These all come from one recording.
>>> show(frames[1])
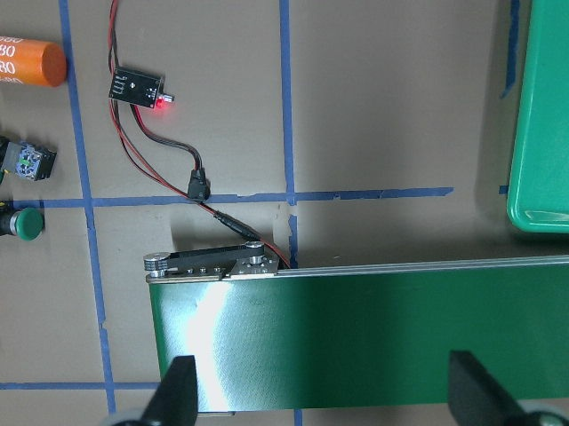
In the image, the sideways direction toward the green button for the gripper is left.
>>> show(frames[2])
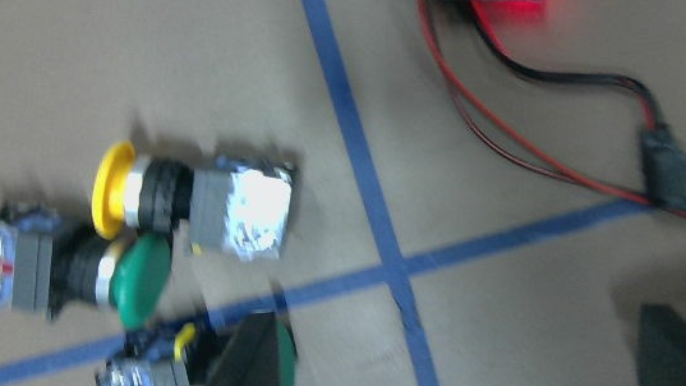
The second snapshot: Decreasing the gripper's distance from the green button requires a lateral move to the left.
